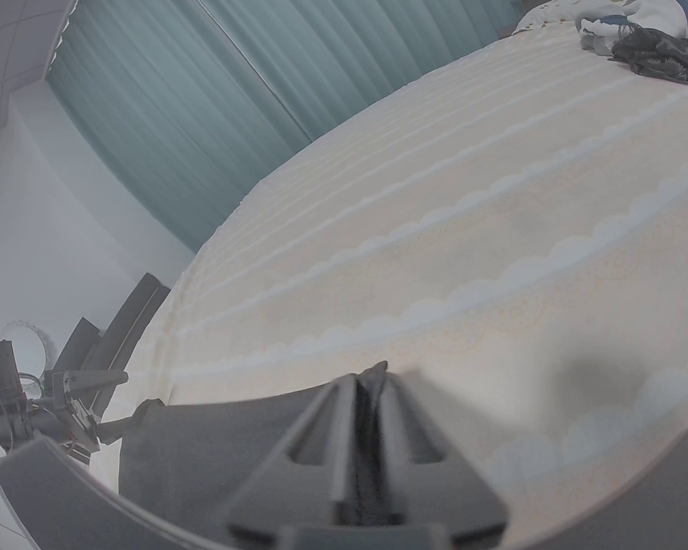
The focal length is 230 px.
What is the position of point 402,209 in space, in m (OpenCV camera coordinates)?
(0.051, -0.057, 0.194)

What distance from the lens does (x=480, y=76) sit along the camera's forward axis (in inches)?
13.53

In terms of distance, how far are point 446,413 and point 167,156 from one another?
7.059 feet

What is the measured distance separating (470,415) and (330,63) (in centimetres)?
153.6

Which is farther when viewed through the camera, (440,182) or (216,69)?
(216,69)

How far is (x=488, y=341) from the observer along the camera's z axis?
3.55 inches

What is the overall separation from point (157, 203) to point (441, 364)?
2.440m

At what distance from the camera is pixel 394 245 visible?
17.1cm

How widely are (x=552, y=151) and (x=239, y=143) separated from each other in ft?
5.596

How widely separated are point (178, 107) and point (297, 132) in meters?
0.885

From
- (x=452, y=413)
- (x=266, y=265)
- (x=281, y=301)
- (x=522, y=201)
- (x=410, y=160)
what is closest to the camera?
(x=452, y=413)

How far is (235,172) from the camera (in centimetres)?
151.7

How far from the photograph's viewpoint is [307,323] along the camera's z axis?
174 mm

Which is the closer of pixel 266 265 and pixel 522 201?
pixel 522 201

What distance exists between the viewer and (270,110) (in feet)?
3.944

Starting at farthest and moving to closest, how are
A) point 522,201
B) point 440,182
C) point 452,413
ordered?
point 440,182 → point 522,201 → point 452,413

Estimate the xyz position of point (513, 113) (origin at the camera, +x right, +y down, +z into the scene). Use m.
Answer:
(0.189, -0.179, 0.184)

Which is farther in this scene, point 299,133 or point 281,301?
point 299,133

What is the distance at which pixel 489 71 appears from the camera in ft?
1.101

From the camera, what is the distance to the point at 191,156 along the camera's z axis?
1.421 meters

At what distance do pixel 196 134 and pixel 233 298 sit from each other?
1670 mm

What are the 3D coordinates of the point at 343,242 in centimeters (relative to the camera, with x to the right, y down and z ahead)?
(-0.1, -3.1, 21.8)

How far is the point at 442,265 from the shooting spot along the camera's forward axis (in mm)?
132
